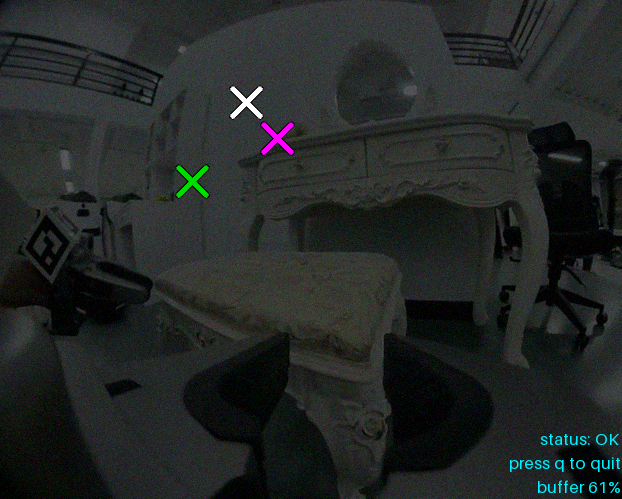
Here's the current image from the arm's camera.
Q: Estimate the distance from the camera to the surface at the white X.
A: approx. 121.7 cm
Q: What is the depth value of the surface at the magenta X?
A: approx. 105.7 cm
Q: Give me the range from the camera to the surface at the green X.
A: approx. 151.3 cm
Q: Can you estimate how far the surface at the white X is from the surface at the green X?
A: approx. 83.8 cm
